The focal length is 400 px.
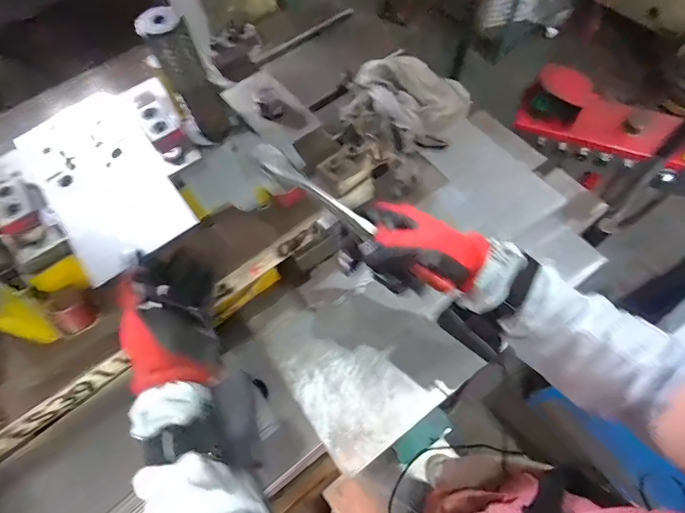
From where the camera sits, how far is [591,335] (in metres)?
0.343

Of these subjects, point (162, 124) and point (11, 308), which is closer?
point (11, 308)

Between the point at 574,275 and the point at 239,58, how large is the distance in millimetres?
633

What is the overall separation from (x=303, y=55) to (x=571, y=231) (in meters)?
0.641

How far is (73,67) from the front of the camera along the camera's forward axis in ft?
6.057

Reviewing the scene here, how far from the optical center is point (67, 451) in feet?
1.540

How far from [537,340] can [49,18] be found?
225.5 cm

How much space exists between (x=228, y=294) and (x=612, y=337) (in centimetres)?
42.6

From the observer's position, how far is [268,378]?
562mm

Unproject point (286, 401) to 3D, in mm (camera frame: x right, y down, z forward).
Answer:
(-77, 200, 545)

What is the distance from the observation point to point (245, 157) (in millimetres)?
363

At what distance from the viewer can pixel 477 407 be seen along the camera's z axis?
4.302 feet

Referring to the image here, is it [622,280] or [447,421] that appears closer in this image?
[447,421]

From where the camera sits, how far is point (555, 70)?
991mm

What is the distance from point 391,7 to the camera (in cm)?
246.9

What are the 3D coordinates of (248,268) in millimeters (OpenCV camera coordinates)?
(-124, 16, 523)

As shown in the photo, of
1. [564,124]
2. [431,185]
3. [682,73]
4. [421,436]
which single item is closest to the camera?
[431,185]

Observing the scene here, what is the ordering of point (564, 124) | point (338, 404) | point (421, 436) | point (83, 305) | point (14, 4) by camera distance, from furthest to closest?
point (14, 4)
point (421, 436)
point (564, 124)
point (338, 404)
point (83, 305)

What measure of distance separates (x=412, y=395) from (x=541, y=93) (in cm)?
87.5

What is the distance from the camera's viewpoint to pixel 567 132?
3.409ft

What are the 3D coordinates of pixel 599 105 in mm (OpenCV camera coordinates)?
(623, -367, 964)

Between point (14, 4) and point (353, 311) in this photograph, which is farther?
point (14, 4)

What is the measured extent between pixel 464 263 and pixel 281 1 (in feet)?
6.528
